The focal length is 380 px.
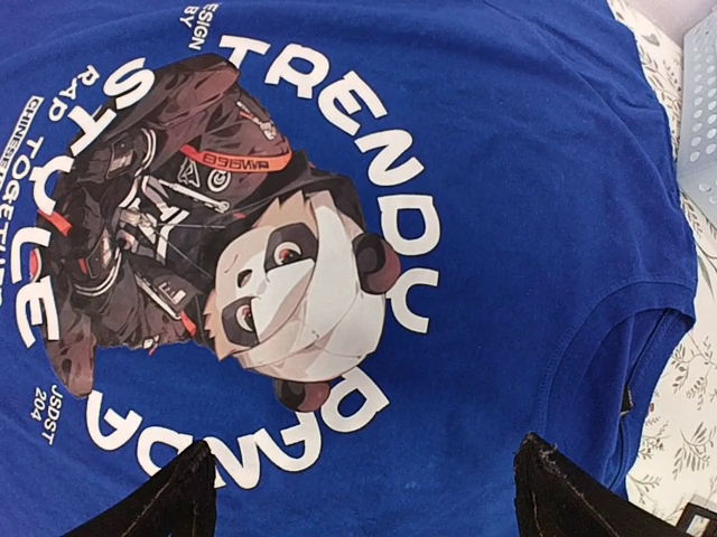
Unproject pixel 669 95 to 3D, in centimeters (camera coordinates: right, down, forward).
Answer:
(24.8, -13.7, 21.5)

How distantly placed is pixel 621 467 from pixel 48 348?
0.30 metres

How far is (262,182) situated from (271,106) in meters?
0.04

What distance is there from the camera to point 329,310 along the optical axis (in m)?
0.16

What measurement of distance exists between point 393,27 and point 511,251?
0.437 ft

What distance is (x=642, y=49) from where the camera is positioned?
21.7 cm

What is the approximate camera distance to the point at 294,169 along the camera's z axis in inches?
6.50

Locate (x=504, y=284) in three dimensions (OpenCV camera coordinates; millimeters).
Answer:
(68, 9, 171)

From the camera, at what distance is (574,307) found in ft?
0.57

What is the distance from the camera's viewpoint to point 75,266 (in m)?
0.15

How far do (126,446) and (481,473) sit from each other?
16.7 cm

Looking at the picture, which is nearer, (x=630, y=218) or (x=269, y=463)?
(x=269, y=463)

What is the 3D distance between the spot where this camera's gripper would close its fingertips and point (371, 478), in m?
0.07

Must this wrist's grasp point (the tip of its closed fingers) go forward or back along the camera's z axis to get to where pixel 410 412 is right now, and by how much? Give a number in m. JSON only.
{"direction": "forward", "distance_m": 0.065}

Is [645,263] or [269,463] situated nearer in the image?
[269,463]

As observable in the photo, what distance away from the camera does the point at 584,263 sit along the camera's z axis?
0.18m

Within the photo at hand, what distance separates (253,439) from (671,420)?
0.26 m

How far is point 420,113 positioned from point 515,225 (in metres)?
0.07

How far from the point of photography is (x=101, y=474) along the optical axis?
0.14 metres

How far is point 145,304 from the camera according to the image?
0.492 feet

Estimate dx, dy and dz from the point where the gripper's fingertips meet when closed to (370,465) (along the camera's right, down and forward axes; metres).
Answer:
(0.003, 0.036, 0.059)

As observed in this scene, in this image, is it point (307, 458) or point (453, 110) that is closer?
point (307, 458)

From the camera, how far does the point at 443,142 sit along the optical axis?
176mm

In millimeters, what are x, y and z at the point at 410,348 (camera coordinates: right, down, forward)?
(22, 36, 162)

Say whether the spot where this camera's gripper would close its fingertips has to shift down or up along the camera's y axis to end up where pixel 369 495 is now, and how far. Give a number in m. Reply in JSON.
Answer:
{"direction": "down", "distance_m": 0.051}
